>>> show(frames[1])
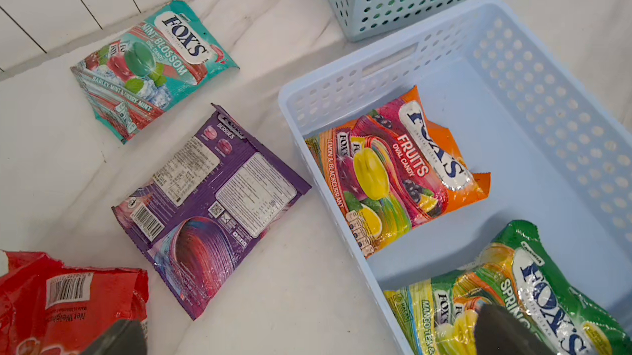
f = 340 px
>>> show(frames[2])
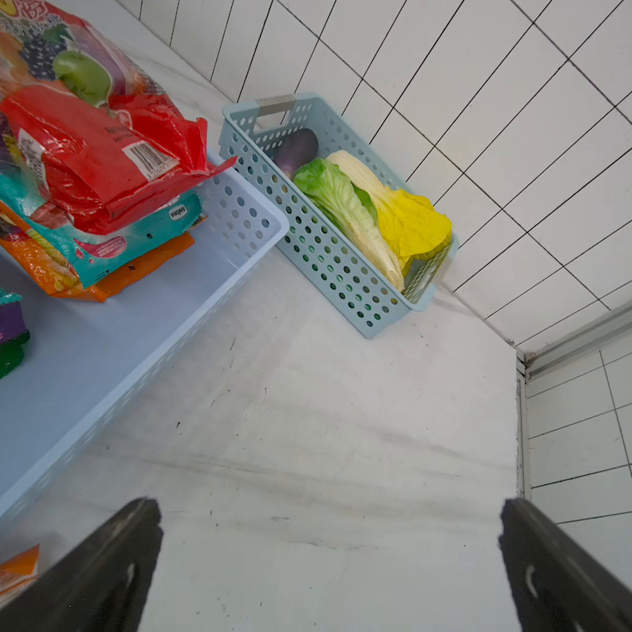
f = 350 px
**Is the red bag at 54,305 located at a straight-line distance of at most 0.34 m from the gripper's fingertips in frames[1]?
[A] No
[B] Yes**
B

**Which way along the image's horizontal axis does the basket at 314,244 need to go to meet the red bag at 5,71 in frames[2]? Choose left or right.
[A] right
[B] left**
B

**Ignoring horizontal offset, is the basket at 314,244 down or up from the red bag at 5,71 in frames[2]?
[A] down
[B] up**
A

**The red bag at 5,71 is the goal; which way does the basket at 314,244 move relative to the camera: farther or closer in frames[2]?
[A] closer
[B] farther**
A

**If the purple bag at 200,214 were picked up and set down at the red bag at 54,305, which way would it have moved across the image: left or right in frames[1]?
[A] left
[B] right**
A

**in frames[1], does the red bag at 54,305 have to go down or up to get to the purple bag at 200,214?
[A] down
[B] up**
B

